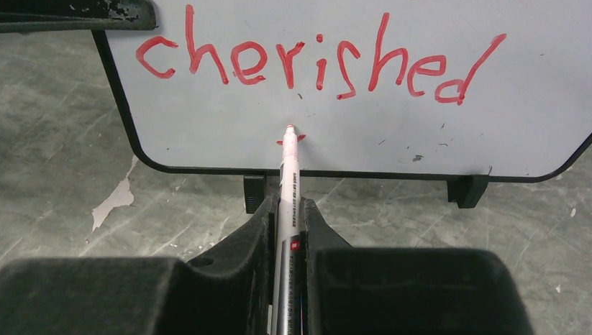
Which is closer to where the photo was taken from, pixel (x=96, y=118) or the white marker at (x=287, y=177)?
the white marker at (x=287, y=177)

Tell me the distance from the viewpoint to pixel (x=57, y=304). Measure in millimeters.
33 millimetres

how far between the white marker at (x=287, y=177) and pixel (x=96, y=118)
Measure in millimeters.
166 millimetres

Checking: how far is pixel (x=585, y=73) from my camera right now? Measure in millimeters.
159 millimetres

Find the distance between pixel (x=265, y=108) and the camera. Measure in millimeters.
174 millimetres

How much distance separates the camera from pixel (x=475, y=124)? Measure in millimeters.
180 millimetres

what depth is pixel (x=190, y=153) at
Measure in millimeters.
193 millimetres

